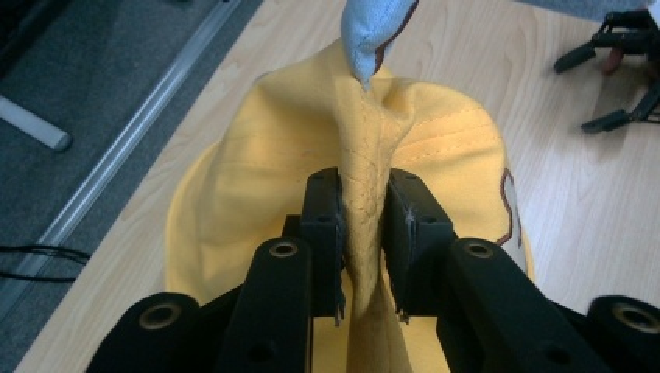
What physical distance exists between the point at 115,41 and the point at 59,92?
282mm

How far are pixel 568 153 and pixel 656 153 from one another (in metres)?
0.088

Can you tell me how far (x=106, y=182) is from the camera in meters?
1.108

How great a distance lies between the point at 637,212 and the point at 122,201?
1231mm

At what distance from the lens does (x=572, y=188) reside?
36.3 centimetres

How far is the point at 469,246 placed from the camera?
2.95 inches

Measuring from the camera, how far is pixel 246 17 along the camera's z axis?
1.262 metres

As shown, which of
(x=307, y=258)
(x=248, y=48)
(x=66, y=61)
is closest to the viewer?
(x=307, y=258)

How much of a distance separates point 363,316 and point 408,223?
0.091 ft

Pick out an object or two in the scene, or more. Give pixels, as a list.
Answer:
- hat (436,148)

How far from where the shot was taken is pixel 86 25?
1341mm

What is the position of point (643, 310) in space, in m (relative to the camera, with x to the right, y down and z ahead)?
(0.056, 0.022, 0.060)

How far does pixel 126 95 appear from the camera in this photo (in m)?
1.210

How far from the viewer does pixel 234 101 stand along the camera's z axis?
1.462 ft

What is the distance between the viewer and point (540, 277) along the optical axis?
338 mm

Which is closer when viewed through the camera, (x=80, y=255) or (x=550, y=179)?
(x=550, y=179)

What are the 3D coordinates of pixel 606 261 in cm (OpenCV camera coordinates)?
(27.7, 7.5, 33.7)

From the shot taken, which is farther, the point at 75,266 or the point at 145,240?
the point at 75,266
